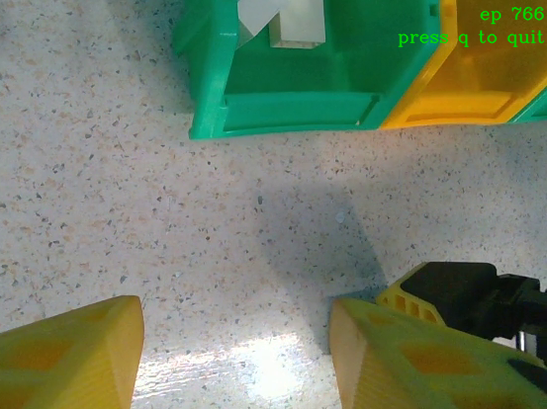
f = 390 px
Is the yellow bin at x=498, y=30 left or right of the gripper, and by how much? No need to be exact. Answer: right by 189 millimetres
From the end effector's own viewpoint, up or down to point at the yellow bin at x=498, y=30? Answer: up
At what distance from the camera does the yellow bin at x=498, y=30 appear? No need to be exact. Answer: 277 millimetres
